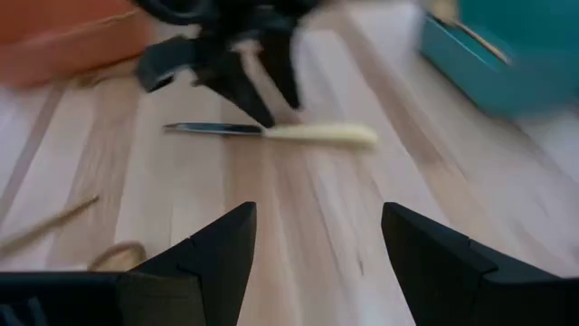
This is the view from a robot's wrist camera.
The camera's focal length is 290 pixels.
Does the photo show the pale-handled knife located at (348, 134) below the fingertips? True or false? false
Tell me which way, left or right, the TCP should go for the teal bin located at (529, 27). right
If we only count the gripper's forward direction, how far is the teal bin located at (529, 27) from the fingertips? 310 millimetres
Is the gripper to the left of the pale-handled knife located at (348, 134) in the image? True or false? true
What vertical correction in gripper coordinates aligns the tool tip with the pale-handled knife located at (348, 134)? down by 22 millimetres
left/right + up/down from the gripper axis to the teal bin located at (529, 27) right by 286 millimetres, up by 87 millimetres
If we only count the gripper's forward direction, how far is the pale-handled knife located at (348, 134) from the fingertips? 194 millimetres
